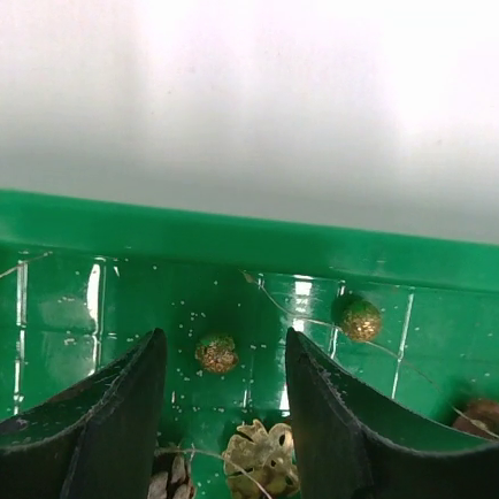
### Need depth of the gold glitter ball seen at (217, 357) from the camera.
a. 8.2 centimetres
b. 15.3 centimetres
b

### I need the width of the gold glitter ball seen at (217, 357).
1.4 centimetres

